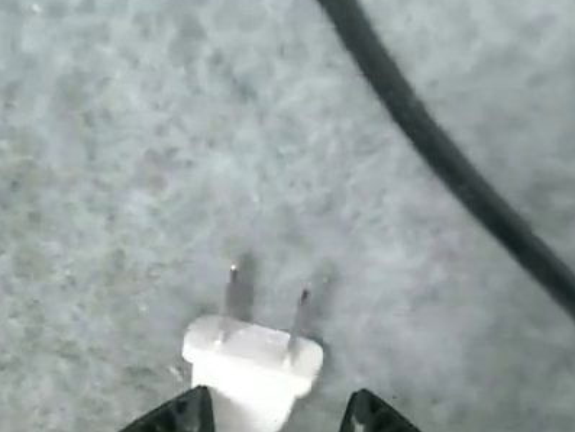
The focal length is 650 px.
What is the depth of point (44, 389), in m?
0.130
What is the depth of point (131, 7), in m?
0.101
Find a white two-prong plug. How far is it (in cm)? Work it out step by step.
Position in the image: (258, 370)
Edge pixels: (182, 349), (288, 415)
Size in pixels = sqrt((288 - 182)^2 + (415 - 349)^2) = 125 px
Physical size: about 2.4 cm
Depth = focal length * physical size / size in pixels = 650 * 2.4 / 125 = 12.5 cm
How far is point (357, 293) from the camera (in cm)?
12.4
